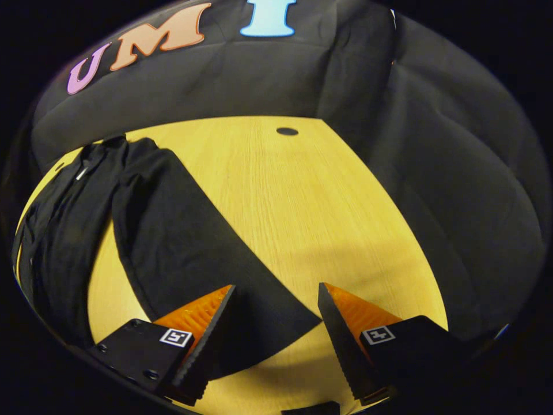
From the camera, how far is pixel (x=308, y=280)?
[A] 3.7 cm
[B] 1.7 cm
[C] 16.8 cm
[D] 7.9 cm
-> [C] 16.8 cm
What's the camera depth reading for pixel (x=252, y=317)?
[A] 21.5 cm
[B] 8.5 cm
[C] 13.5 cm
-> [C] 13.5 cm
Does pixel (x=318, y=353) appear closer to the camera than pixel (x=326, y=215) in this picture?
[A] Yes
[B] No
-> [A] Yes
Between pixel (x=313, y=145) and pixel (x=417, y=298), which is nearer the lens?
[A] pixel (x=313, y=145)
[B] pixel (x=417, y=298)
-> [B] pixel (x=417, y=298)
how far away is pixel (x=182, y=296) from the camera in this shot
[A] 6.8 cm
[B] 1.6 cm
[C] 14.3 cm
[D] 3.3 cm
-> [C] 14.3 cm
